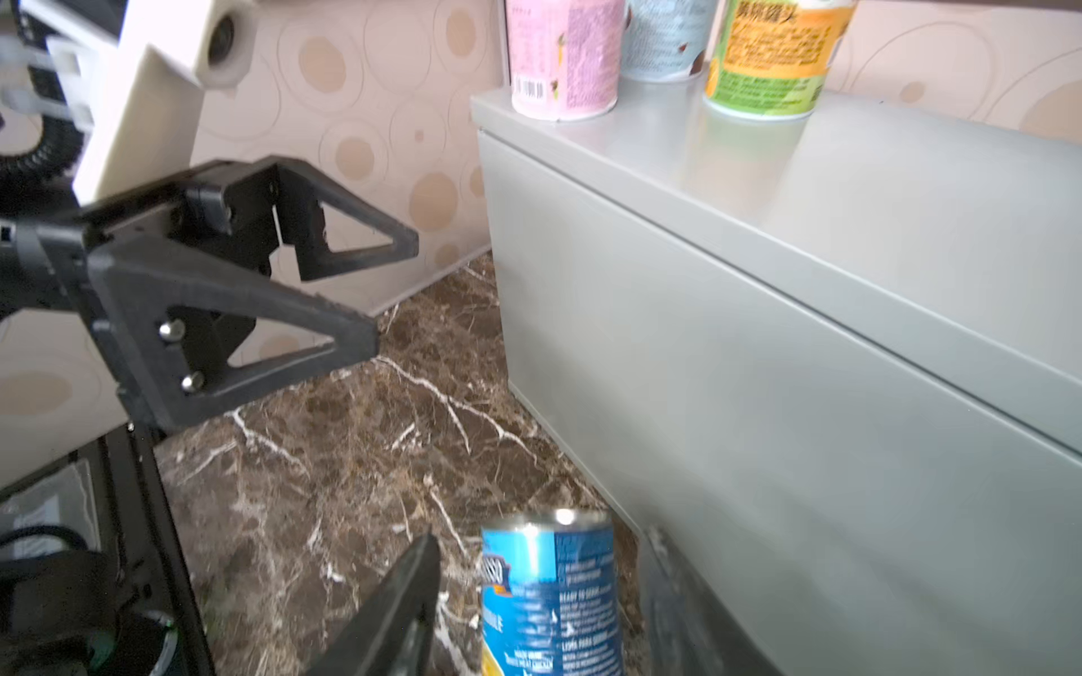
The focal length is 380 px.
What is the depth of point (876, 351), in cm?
14.7
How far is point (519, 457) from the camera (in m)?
0.472
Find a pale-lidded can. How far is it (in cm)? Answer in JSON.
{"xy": [779, 40], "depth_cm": 21.9}
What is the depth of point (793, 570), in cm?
23.8
